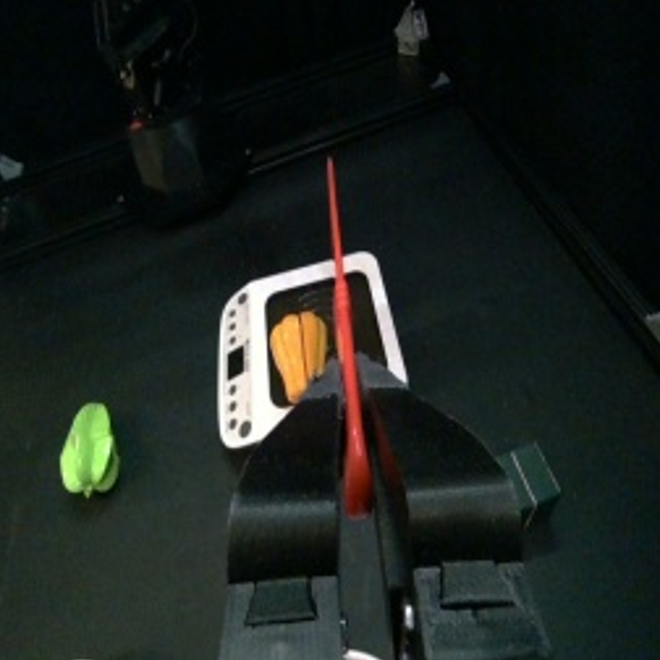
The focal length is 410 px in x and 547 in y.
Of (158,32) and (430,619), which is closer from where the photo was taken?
(430,619)

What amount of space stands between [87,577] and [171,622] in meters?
0.091

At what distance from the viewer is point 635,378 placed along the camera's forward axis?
0.382m

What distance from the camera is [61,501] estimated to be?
403 millimetres

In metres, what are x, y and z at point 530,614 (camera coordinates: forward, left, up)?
(0.069, -0.034, -0.036)

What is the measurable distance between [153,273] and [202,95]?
201 mm

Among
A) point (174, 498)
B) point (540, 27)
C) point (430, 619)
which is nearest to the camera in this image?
point (430, 619)

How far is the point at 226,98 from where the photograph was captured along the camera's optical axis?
0.735m

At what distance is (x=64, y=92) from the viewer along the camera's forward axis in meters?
0.650

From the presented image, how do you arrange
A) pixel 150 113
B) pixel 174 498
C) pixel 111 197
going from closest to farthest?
pixel 174 498, pixel 150 113, pixel 111 197

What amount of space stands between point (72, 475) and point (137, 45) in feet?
1.285

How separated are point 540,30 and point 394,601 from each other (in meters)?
0.529

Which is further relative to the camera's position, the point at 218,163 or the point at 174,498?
the point at 218,163

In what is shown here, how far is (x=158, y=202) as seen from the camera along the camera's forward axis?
0.578m

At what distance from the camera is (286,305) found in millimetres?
453

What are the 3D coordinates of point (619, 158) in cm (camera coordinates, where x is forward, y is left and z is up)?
(40.4, -28.7, 12.8)

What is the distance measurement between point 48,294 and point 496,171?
0.639 m

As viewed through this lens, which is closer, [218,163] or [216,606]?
[216,606]

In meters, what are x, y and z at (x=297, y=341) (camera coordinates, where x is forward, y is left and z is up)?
(0.368, 0.029, -0.008)

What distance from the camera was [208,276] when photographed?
1.769 feet

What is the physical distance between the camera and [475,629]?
6.8 cm

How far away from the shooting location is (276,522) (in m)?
0.072

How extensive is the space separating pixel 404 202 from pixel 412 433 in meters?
0.498
